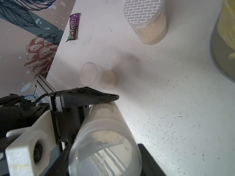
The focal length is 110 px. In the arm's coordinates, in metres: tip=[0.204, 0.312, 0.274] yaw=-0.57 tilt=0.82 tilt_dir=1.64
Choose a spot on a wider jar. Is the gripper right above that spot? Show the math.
Wider jar: at (145, 17)
Spot straight below the gripper: (105, 149)
Error right in the image ≈ 0.011 m
Error up in the image ≈ 0.208 m
Image right, in the arm's axes = (cos(yaw), sin(yaw)) = (cos(-0.57), sin(-0.57)) = (0.842, -0.540)
Image up, in the arm's axes = (-sin(yaw), cos(yaw)) = (0.540, 0.842)
Move = error right · image right + error up · image up = 0.011 · (0.842, -0.540) + 0.208 · (0.540, 0.842) = (0.122, 0.169) m
Target = tip + move = (0.204, 0.312) + (0.122, 0.169) = (0.326, 0.481) m
Distance to move = √(0.122² + 0.169²) = 0.208 m
Lined up (within 0.02 m)? 0.208 ≥ 0.02, so no
